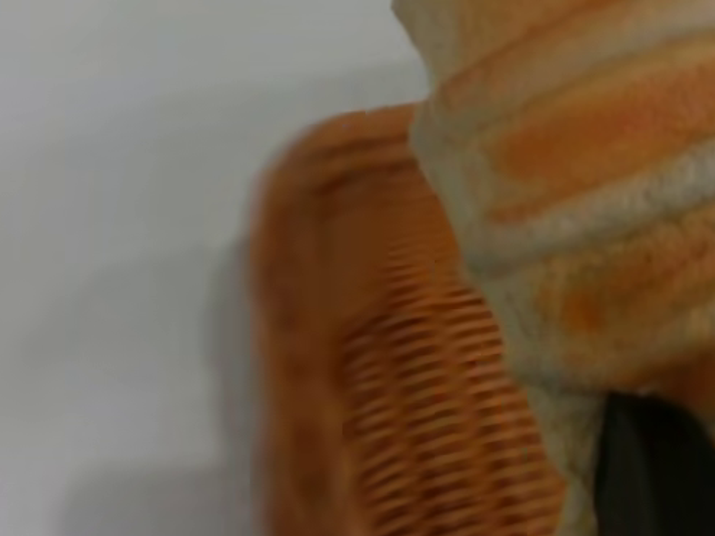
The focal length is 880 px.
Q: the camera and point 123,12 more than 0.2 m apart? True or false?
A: True
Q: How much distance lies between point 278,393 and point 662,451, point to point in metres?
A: 0.209
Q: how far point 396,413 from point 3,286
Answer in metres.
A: 0.139
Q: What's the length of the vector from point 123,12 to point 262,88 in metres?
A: 0.060
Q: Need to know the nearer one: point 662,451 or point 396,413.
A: point 662,451
